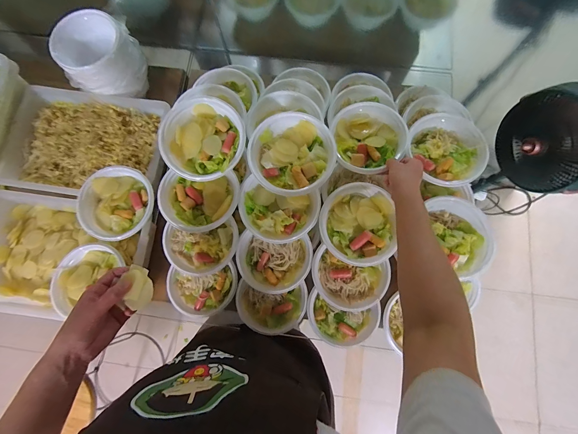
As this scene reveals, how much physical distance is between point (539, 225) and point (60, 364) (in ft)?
8.097

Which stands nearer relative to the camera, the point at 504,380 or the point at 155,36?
the point at 155,36

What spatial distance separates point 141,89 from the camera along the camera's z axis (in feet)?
2.865

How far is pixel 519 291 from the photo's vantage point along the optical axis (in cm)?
162.2

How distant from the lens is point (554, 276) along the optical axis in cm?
172.8

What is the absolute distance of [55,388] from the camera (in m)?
0.331

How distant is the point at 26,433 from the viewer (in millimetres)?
312

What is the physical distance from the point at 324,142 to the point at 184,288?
19.78 inches

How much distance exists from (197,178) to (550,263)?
89.71 inches

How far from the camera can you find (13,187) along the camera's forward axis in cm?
81.9

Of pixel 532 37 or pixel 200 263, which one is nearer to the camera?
pixel 200 263

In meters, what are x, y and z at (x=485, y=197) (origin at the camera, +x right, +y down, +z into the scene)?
(1.169, -0.119, 1.602)

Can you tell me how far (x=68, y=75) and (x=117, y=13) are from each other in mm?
246

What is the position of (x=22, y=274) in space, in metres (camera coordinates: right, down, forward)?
(-0.719, 0.155, 0.726)

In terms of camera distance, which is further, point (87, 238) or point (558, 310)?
point (558, 310)

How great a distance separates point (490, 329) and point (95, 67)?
2204mm

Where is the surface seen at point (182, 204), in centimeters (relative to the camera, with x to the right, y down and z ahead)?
(-23.6, -2.7, 59.8)

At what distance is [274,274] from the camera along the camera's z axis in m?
0.624

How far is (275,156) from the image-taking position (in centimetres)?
54.4

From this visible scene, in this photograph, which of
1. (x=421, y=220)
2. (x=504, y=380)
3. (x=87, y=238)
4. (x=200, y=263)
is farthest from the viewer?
(x=504, y=380)

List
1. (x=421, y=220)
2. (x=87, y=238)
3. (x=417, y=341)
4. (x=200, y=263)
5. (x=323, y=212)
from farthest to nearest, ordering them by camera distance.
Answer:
(x=87, y=238), (x=200, y=263), (x=323, y=212), (x=421, y=220), (x=417, y=341)

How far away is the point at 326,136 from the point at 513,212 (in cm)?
157.9

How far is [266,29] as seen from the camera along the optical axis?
3.337 ft
